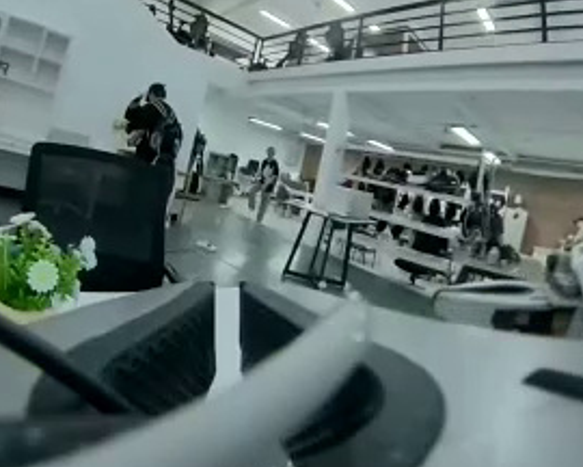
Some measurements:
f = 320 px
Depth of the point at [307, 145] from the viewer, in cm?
686.9

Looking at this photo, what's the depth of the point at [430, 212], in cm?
460.1

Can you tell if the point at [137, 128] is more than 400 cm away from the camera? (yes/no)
No

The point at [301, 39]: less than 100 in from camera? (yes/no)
No

